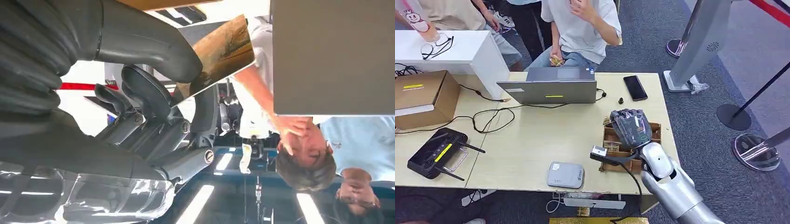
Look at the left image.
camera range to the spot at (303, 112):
0.230m
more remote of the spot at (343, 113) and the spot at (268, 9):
The spot at (268, 9)
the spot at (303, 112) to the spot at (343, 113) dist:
0.041m
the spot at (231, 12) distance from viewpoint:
0.541m
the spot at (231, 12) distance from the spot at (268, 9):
0.098m
